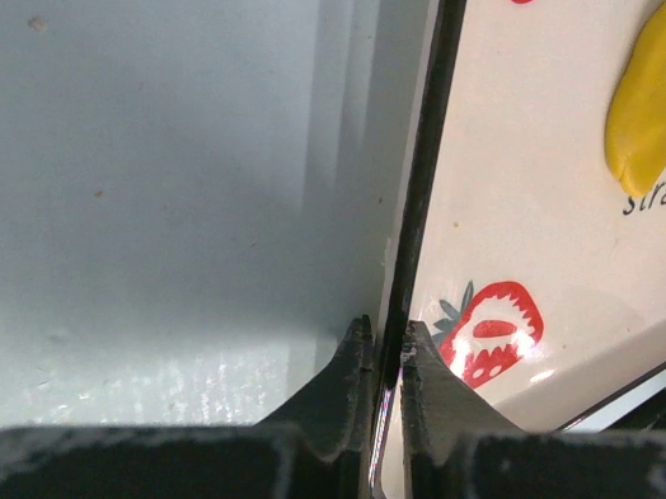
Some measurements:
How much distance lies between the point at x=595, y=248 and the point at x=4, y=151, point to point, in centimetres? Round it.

18

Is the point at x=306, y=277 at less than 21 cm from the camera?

yes

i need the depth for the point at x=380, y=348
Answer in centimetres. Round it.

12

